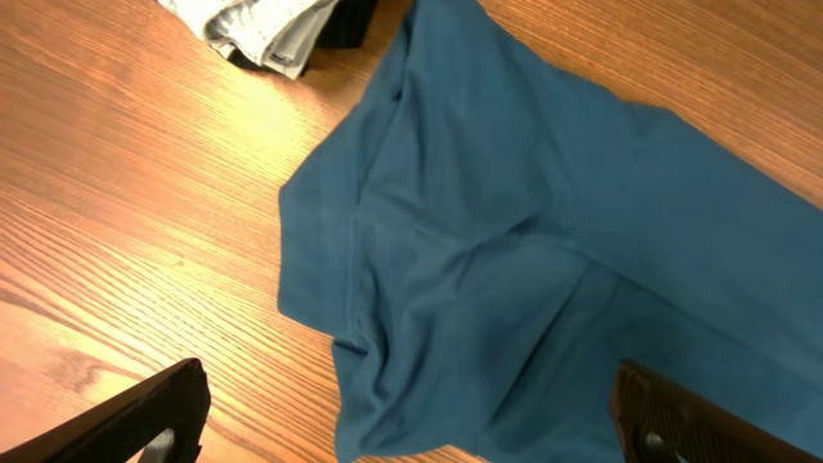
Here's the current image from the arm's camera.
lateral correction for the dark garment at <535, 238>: right
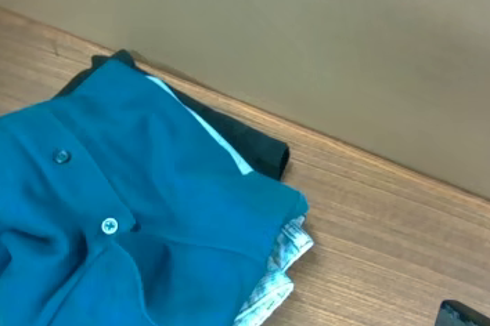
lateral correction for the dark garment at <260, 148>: right
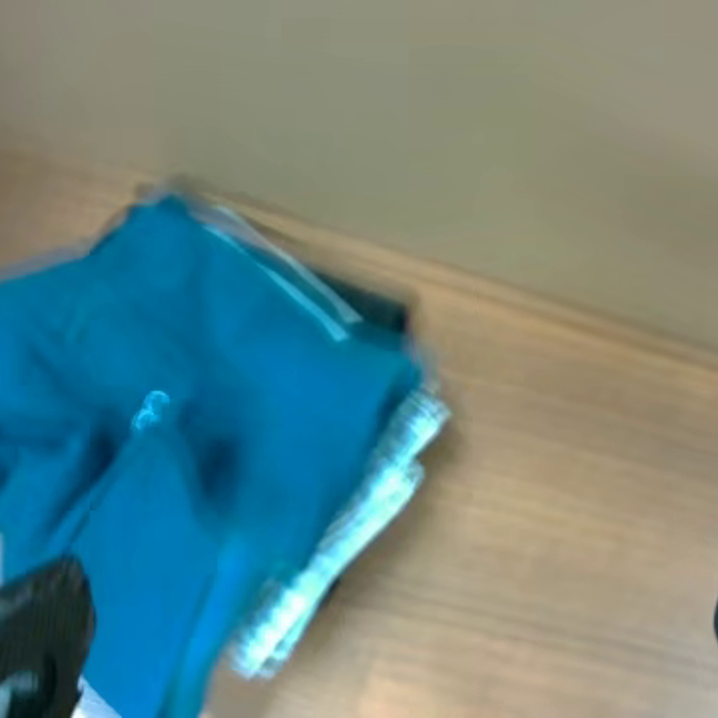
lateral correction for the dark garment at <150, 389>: left
